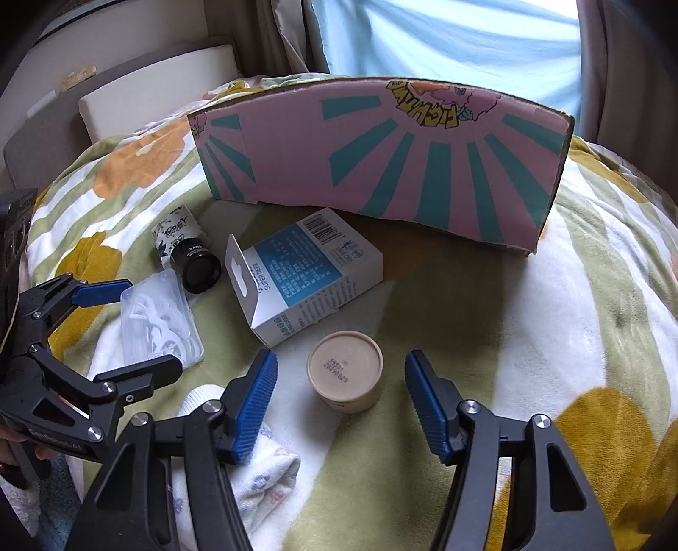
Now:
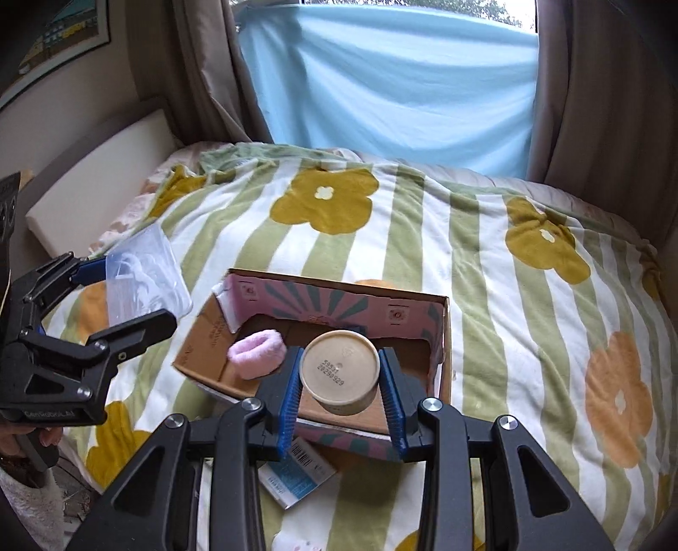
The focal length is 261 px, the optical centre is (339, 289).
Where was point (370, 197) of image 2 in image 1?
hidden
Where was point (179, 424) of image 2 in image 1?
on the gripper
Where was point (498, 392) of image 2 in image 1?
[598, 231]
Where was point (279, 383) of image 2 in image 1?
on the gripper
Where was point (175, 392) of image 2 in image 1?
[170, 203]
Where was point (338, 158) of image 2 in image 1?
hidden
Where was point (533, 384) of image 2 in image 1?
[630, 241]
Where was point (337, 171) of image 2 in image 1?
hidden
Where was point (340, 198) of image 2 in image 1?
hidden
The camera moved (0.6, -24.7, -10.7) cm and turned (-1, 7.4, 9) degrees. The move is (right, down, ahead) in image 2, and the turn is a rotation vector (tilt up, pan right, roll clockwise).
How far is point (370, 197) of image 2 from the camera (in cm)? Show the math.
Match in image 1: hidden, so can't triangulate
Depth by eye ≈ 58.3 cm
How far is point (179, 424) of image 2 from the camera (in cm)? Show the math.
Match in image 1: it moves with the camera, so can't triangulate
Depth by eye ≈ 6.1 cm
